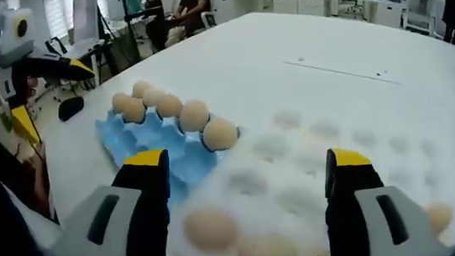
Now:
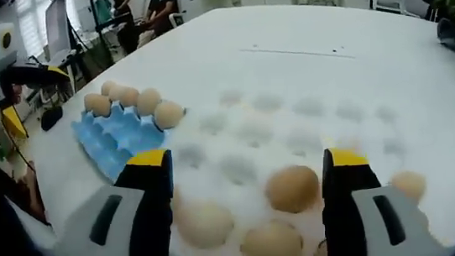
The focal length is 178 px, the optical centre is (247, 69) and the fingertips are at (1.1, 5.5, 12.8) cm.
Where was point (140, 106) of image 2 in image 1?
[184, 119]
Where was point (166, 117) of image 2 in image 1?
[216, 135]
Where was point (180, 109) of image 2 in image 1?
[231, 127]
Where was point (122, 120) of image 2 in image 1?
[159, 130]
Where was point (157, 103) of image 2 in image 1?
[206, 119]
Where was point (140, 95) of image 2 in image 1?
[184, 106]
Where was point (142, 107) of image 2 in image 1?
[186, 121]
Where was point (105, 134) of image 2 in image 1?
[139, 147]
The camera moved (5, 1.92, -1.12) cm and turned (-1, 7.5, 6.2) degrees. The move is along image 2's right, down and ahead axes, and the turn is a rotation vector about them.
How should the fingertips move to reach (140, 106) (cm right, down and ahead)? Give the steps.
Same point in image 1: (184, 119)
Lens distortion: too large to triangulate
Estimated depth ~ 22.1 cm
Right of the camera ~ -15.6 cm
Down from the camera ~ 5.3 cm
Offset = (right, down, depth) - fingertips = (-15.6, 5.3, 22.1) - (1.1, 5.5, 12.8) = (-16.7, -0.2, 9.3) cm
If I closed now, would that point be between the fingertips? no
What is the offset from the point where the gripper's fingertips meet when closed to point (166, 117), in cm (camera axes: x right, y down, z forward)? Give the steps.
Same point in image 1: (216, 135)
Lens distortion: too large to triangulate
Estimated depth ~ 20.0 cm
Right of the camera ~ -10.1 cm
Down from the camera ~ 6.0 cm
Offset = (right, down, depth) - fingertips = (-10.1, 6.0, 20.0) - (1.1, 5.5, 12.8) = (-11.2, 0.5, 7.2) cm
If I closed now, would that point be between the fingertips? no
